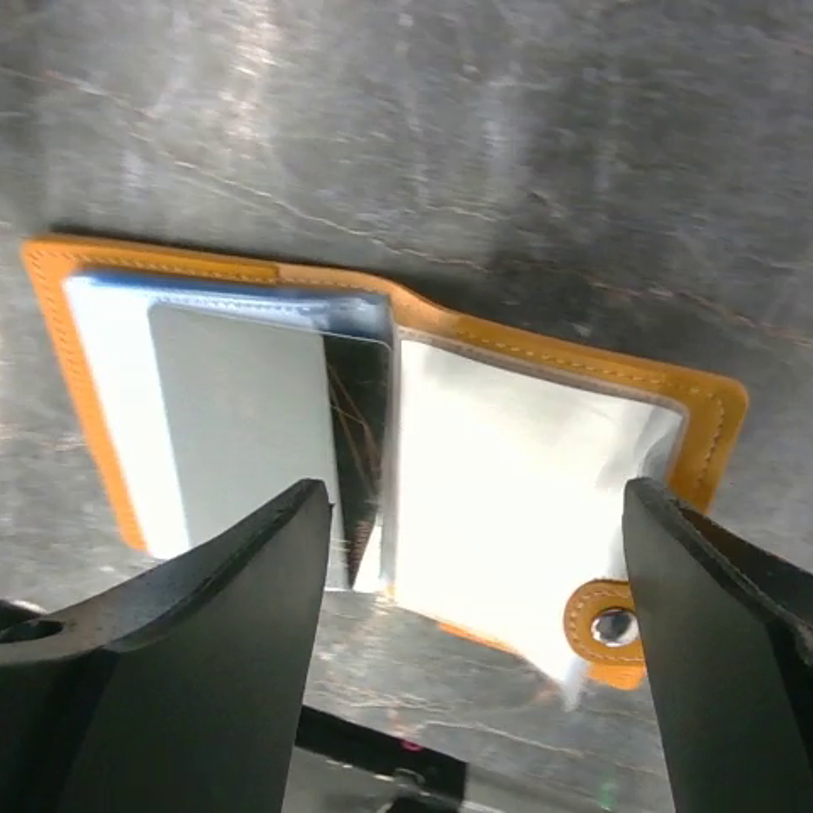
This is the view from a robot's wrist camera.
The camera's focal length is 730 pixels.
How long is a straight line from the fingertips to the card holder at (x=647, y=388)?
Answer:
about 1.6 inches
